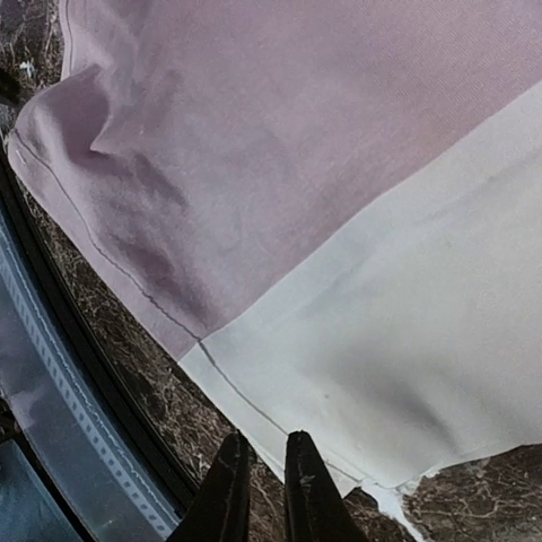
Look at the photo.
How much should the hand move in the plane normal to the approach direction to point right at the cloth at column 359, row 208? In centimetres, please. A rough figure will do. right: 2 cm, up: 6 cm
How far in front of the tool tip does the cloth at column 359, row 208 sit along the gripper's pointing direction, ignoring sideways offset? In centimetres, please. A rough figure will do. 3 cm
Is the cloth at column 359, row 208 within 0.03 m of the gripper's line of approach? no
